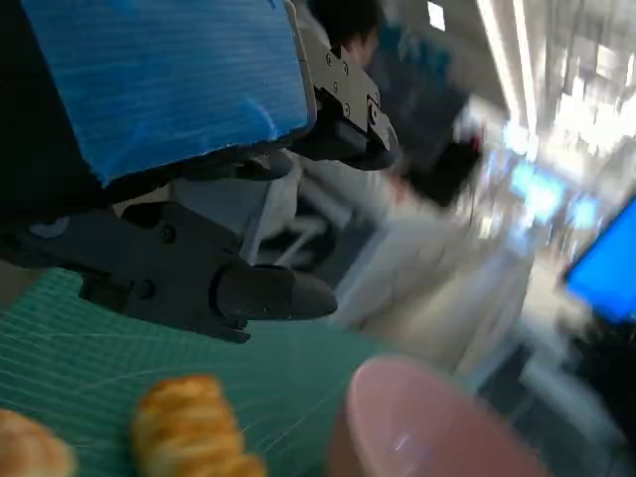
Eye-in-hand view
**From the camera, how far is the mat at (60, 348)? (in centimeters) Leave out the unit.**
29.0

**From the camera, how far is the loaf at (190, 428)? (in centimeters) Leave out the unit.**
23.8

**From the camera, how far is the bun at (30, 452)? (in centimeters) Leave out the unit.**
17.7

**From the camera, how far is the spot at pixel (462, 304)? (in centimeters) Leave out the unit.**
233.8

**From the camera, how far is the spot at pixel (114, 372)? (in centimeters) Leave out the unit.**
30.1

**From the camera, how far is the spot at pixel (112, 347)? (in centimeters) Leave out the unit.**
31.9

